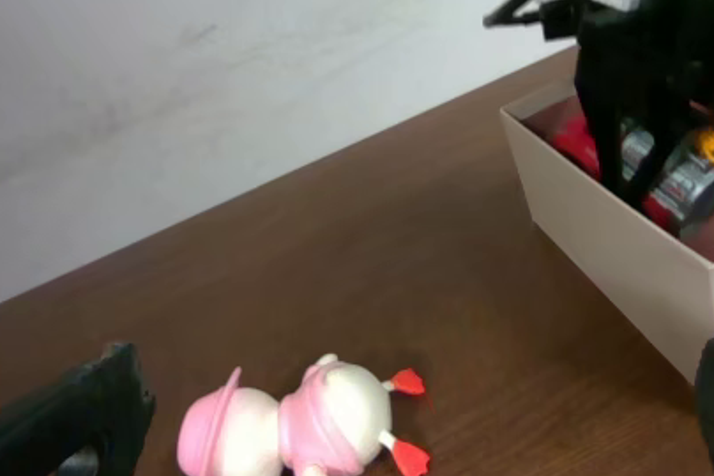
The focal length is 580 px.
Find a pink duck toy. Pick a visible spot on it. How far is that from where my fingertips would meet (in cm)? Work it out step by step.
Where the fingertips would meet: pixel (423, 371), depth: about 9.5 cm
Pink duck toy: pixel (317, 434), depth: about 26.9 cm
Ahead = object depth - fingertip depth = 26.9 - 9.5 = 17.4 cm
Right of the fingertips: about -5.2 cm
Down from the fingertips: about 9.1 cm
Total distance = sqrt(ahead^2 + right^2 + down^2) = sqrt(17.4^2 + (-5.2)^2 + 9.1^2) = 20.3 cm
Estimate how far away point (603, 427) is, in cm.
26.5
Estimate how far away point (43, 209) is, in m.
0.577
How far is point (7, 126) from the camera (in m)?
0.538
